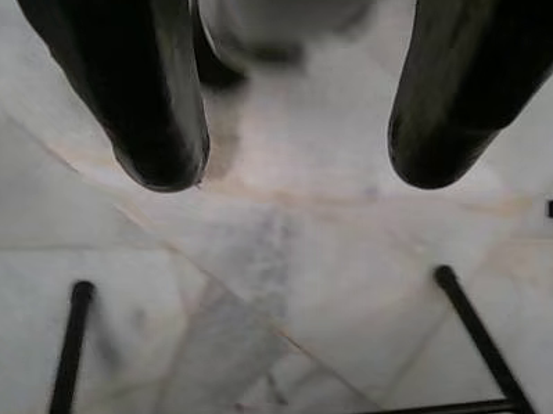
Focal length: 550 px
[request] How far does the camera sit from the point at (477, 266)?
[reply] 0.685 metres
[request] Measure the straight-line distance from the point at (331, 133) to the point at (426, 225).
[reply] 0.162 metres
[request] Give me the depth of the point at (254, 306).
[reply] 0.652 metres
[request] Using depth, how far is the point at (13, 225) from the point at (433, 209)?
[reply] 0.485 metres
